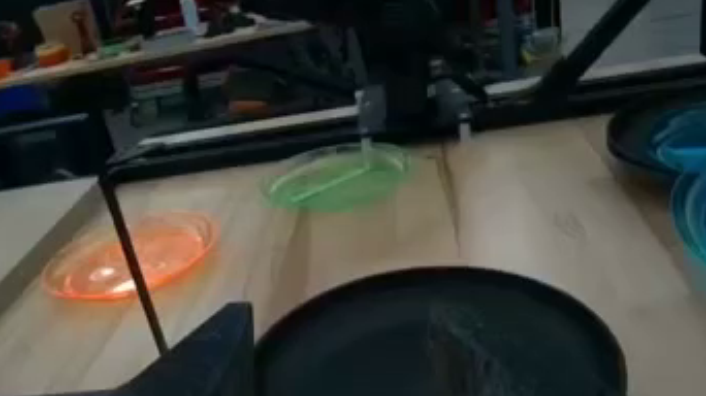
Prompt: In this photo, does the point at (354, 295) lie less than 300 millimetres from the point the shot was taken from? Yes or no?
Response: no

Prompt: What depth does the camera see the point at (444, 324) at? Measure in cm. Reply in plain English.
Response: From the viewpoint of this photo, the point at (444, 324) is 10 centimetres away.

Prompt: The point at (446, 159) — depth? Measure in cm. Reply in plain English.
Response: From the viewpoint of this photo, the point at (446, 159) is 70 centimetres away.

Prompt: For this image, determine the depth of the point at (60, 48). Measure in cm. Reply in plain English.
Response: The camera sees the point at (60, 48) at a depth of 318 centimetres.

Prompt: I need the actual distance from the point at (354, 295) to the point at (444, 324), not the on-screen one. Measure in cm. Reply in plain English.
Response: The point at (444, 324) lies at a distance from the point at (354, 295) of about 33 centimetres.

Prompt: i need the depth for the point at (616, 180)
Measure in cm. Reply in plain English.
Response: From where the picture was taken, the point at (616, 180) is about 59 centimetres away.

